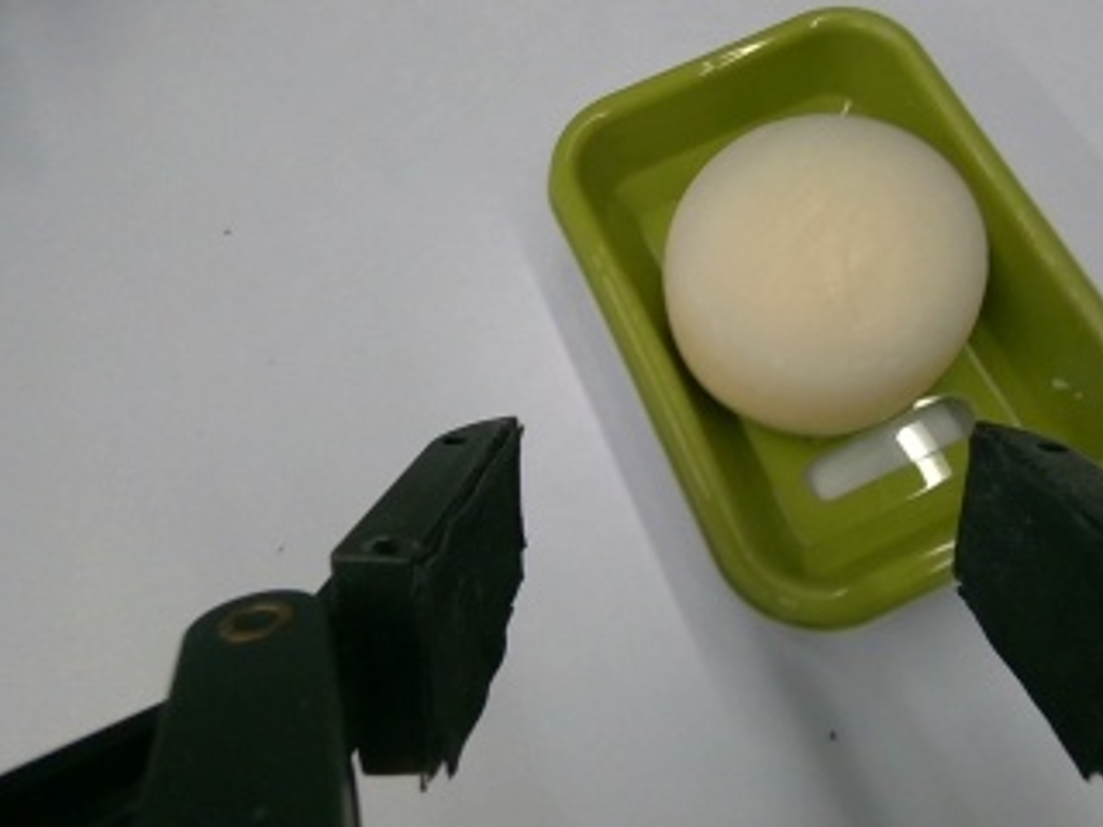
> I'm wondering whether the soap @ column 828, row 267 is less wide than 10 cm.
yes
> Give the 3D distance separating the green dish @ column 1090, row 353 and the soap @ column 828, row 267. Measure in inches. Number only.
2.4
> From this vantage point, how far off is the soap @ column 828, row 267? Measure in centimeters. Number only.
14.6
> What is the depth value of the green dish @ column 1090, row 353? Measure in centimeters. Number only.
15.8
